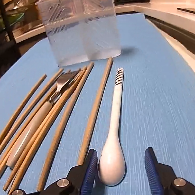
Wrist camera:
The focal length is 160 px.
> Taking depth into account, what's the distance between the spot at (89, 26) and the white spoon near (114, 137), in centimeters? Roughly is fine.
About 23 cm, straight-line.
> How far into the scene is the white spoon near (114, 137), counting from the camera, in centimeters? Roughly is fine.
14 cm, roughly.
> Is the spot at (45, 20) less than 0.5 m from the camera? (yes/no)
yes
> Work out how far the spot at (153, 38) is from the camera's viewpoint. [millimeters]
I'd estimate 367 mm.
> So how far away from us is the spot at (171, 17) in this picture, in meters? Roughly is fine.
Roughly 0.41 m from the viewpoint.
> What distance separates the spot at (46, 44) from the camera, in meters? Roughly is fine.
0.60 m or so.
